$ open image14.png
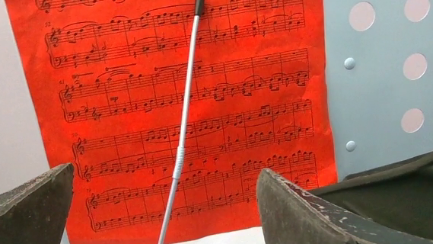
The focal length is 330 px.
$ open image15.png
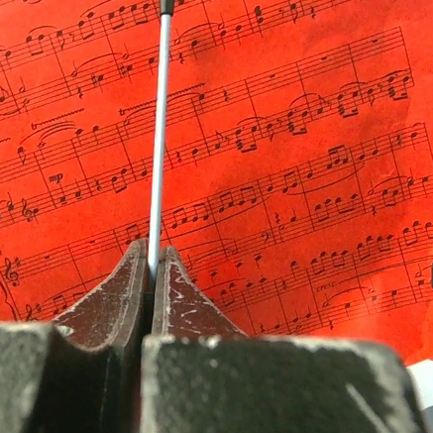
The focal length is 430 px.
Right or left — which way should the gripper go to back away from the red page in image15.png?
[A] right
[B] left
[B]
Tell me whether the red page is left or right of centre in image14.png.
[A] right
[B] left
[B]
